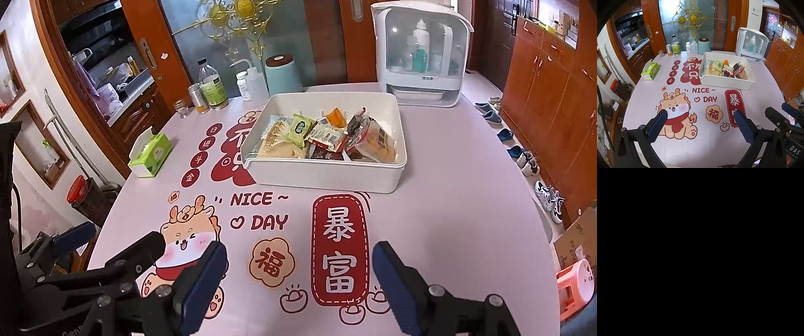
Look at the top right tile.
Along the camera's viewing axis, how much farther is the white appliance located at (x=752, y=46) than the white rectangular bin located at (x=726, y=82)?
A. 9.0 cm
B. 2.1 cm
C. 18.9 cm
D. 4.3 cm
A
Camera-wise, the teal canister located at (x=704, y=46) or the pink printed tablecloth located at (x=707, y=145), which is closer?
A. the pink printed tablecloth
B. the teal canister
A
What's the depth of the green tissue box located at (x=650, y=71) in this frame?
A. 184.2 cm
B. 45.6 cm
C. 91.7 cm
B
Please determine how far apart the point at (x=752, y=31) and the white rectangular bin located at (x=726, y=82) are.
A. 48.3 cm
B. 28.3 cm
C. 82.4 cm
A
how far away is the point at (x=732, y=64) from the camera in this shot
A. 38.0 cm
B. 54.6 cm
B
depth of the point at (x=635, y=77) relative to the point at (x=755, y=99), how much more
A. 9.2 cm
B. 66.5 cm
C. 34.4 cm
D. 17.8 cm
B
What margin of depth does the point at (x=641, y=68) have over the point at (x=752, y=31)?
A. 85.9 cm
B. 138.4 cm
C. 53.3 cm
D. 223.0 cm
A
